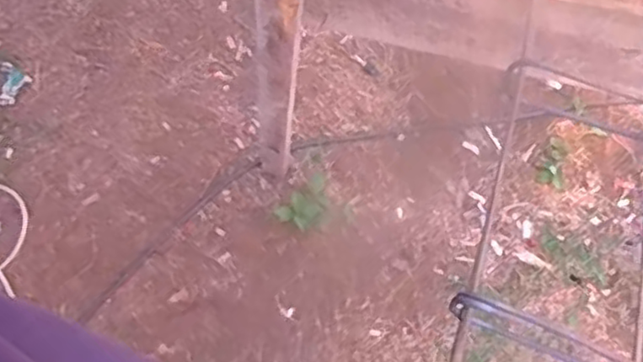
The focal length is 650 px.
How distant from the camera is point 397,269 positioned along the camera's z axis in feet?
4.71

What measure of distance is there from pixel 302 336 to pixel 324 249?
0.19 m

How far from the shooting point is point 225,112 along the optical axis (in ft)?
5.22

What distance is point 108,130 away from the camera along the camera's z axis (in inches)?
61.62

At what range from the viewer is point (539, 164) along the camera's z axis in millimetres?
1511

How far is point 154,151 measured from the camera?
1.55 meters

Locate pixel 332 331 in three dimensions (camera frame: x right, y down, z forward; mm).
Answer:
(24, 320, 1402)

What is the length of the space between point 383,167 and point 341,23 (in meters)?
0.75

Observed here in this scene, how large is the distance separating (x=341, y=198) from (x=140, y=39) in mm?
666

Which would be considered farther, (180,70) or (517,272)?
(180,70)

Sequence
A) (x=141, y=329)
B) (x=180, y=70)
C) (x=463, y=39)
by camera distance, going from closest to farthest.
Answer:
(x=463, y=39), (x=141, y=329), (x=180, y=70)

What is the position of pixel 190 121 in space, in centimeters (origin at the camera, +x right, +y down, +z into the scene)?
(-32.0, -14.5, 158.2)

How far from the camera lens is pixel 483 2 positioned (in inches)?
28.62

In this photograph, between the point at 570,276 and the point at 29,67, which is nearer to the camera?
the point at 570,276

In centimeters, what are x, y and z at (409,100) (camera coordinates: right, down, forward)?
(22.1, -20.1, 160.6)

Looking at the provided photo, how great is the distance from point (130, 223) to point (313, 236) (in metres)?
0.42

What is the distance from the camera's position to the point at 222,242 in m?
1.47

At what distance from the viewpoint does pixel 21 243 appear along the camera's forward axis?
58.80 inches

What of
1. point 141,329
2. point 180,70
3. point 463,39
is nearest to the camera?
point 463,39

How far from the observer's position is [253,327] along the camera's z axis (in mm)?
1405

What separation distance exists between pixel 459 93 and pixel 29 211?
1.05 m

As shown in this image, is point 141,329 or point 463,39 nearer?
point 463,39

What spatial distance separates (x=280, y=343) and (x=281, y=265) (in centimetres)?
16.6
